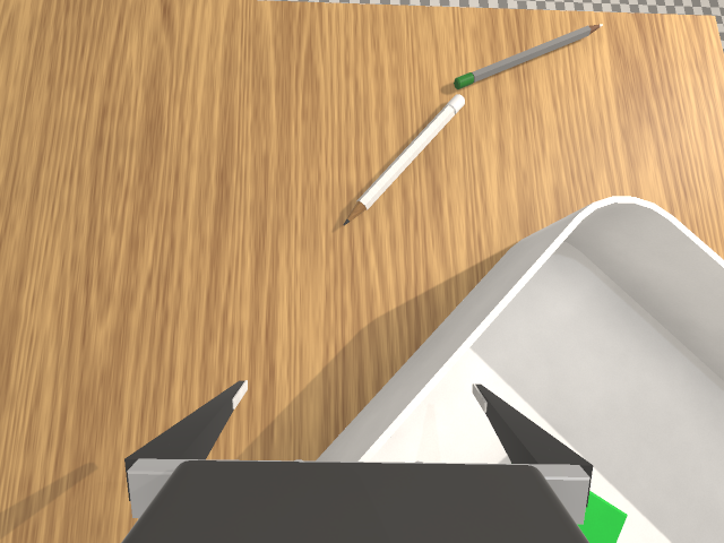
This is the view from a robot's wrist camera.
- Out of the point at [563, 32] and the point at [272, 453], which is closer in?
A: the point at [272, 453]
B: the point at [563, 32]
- A
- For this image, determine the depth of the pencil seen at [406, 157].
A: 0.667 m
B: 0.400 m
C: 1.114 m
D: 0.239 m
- D
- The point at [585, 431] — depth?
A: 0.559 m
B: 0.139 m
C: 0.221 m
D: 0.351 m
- C
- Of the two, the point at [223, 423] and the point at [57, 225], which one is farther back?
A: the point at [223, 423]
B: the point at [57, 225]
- B
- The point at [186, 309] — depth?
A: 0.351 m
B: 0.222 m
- B
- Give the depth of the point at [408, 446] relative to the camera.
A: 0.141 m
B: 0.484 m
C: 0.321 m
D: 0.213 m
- D
